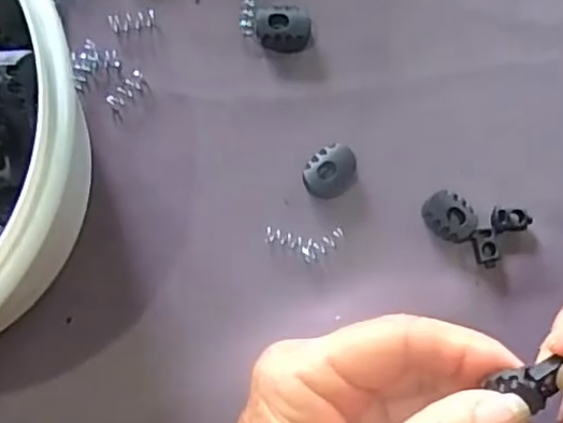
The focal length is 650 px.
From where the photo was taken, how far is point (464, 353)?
0.638ft

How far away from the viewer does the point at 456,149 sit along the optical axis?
0.267 metres

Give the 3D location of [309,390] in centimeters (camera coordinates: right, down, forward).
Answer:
(0.9, 5.5, 19.4)

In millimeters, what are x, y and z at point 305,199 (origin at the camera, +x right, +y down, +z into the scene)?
(10, -4, 263)

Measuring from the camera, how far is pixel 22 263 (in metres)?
0.186

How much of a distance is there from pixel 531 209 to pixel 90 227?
17.7 cm

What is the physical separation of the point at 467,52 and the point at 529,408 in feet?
0.506

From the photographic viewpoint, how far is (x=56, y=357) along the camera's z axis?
24.9 cm

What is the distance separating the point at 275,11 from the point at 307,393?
0.500ft

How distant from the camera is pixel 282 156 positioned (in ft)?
0.873

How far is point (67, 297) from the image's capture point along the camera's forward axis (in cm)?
25.1

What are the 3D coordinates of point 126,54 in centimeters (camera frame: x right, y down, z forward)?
(-6.1, -6.1, 27.1)

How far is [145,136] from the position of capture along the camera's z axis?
266mm

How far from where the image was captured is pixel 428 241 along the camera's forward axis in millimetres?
260

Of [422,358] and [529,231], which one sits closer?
[422,358]

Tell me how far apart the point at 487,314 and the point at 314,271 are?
7.1 centimetres

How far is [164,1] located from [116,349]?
0.461 feet

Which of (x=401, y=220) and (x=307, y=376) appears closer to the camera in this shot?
(x=307, y=376)

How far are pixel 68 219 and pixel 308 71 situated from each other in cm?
11.1

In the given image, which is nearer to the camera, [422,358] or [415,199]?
[422,358]

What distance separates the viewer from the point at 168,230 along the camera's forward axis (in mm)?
260
